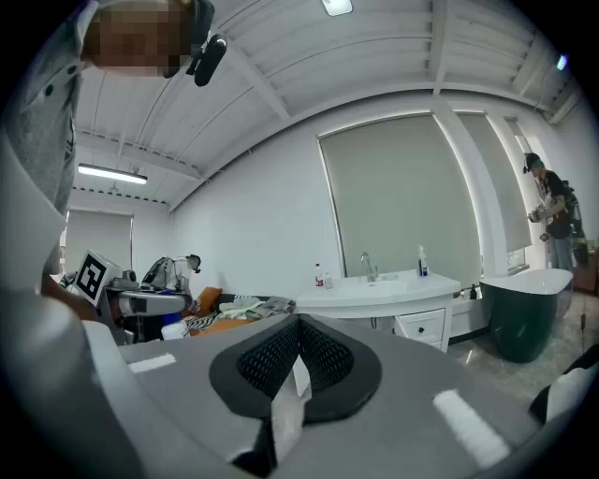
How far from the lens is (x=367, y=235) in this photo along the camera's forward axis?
4.431 feet

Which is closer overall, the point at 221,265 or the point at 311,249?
the point at 311,249

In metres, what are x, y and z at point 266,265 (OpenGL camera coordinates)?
(-0.392, -0.278, -1.631)

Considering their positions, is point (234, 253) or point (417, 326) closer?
point (417, 326)

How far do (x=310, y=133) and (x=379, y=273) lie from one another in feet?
5.884

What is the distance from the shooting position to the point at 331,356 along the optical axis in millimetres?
63

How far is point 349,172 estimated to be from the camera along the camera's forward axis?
1435mm

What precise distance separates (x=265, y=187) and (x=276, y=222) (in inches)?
19.85

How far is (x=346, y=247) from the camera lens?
4.718 feet

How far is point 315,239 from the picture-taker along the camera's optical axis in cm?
139.7

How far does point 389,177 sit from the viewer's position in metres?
1.255

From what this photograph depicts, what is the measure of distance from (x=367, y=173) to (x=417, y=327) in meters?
1.447

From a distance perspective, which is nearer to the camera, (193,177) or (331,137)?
(331,137)

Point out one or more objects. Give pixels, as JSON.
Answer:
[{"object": "cabinet", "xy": [423, 326]}]

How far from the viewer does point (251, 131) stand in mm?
1652

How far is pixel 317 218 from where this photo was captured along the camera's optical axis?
55.18 inches

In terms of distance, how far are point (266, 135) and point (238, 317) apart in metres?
2.234

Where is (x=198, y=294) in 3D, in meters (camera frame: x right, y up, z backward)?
(-1.946, -1.018, -2.310)
